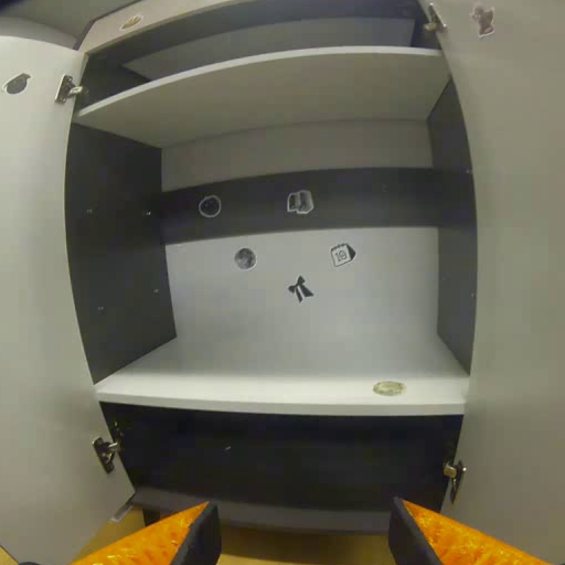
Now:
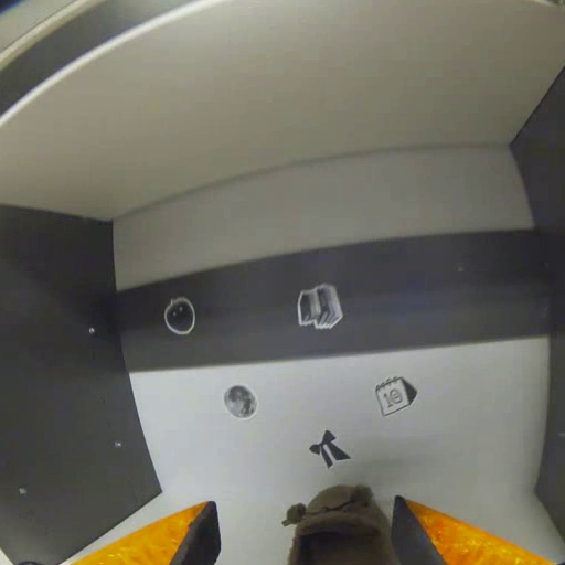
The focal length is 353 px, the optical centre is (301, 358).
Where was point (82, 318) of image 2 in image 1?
[143, 206]
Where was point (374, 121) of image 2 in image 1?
[341, 104]
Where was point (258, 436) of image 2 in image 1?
[255, 281]
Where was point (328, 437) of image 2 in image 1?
[300, 281]
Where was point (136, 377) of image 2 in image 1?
[170, 246]
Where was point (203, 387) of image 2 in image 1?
[222, 250]
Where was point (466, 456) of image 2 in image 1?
[386, 297]
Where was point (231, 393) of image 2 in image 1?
[239, 253]
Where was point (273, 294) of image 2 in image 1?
[270, 195]
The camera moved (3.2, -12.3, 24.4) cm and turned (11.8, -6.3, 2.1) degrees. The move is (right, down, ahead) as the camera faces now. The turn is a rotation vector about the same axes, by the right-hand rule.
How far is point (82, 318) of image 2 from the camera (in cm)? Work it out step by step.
In image 1: (143, 206)
Lens distortion: too large to triangulate
Depth by eye ≈ 35.2 cm
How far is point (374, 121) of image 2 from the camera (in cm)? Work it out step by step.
In image 1: (341, 104)
Lens distortion: too large to triangulate
Depth by eye ≈ 23.4 cm
